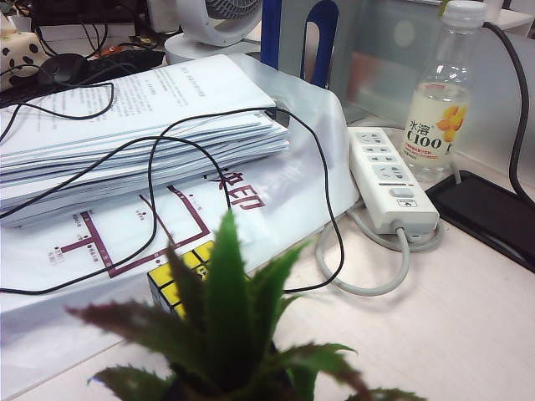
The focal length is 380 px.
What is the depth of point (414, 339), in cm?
30.8
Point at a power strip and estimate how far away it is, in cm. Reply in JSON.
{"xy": [396, 200], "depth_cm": 37.9}
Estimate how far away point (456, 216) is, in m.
0.426
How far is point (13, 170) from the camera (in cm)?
35.3
